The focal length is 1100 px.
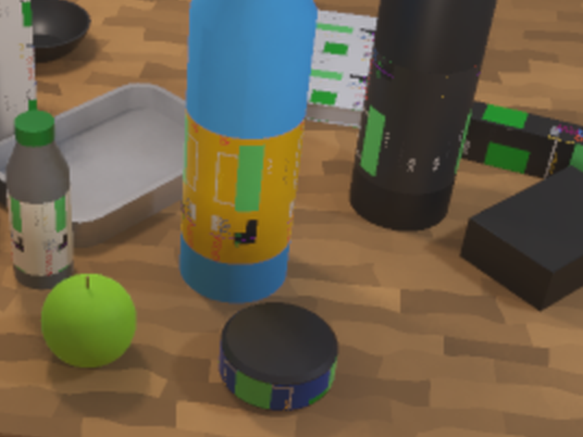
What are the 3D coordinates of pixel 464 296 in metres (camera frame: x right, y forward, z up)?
(0.138, 0.902, -0.063)

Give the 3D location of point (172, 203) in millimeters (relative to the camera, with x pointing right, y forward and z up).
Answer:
(-104, 964, 14)

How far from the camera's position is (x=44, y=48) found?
109.5 cm

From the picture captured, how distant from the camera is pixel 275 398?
769 mm

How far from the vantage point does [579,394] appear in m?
0.826

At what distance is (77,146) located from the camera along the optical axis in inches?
40.01

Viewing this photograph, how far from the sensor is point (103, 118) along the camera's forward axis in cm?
105.4

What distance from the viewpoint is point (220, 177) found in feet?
2.615

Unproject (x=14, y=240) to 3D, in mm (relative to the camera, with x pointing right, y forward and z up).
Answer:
(-216, 838, -17)

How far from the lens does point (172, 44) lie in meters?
1.192

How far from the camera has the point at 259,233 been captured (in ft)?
2.725

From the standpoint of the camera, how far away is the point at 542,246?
89.4cm
